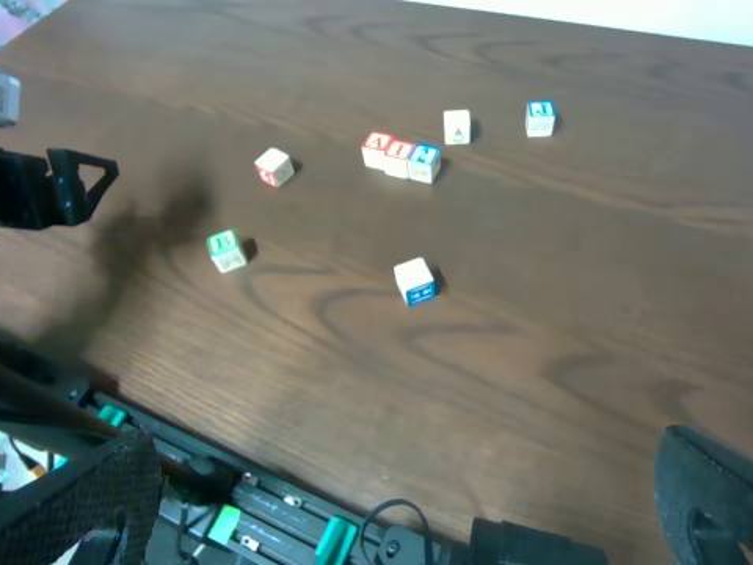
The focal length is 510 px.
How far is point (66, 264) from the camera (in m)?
0.587
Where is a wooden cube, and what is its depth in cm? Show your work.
Location: (425, 157)
Edge pixels: (419, 181), (429, 145)
Apparent span = sqrt((429 - 419)^2 + (181 - 145)^2) = 37 px
Physical span ≈ 4.3 cm
Distance = focal length * physical span / apparent span = 510 * 4.3 / 37 = 59.3 cm
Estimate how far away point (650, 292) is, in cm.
49.0
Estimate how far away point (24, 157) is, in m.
0.422
